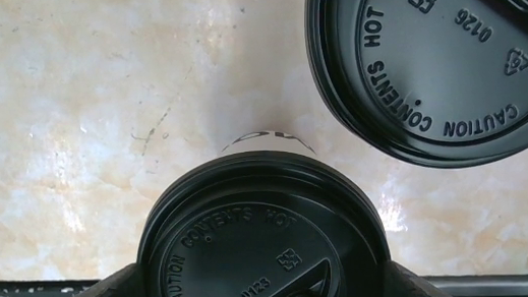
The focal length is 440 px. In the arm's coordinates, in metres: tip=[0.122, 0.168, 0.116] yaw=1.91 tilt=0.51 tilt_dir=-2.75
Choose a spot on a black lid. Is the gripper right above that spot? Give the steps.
Black lid: at (259, 268)
Spot straight below the gripper: (263, 270)
Error right in the image ≈ -0.001 m
Error up in the image ≈ 0.007 m
Image right, in the arm's axes = (cos(yaw), sin(yaw)) = (cos(1.91), sin(1.91)) = (-0.333, 0.943)
Image up, in the arm's axes = (-sin(yaw), cos(yaw)) = (-0.943, -0.333)
Move = error right · image right + error up · image up = -0.001 · (-0.333, 0.943) + 0.007 · (-0.943, -0.333) = (-0.006, -0.003) m
New position = tip + move = (0.122, 0.168) + (-0.006, -0.003) = (0.116, 0.165) m
Distance to move = √((-0.006)² + (-0.003)²) = 0.007 m
Lined up (within 0.02 m)? 0.007 < 0.02, so yes
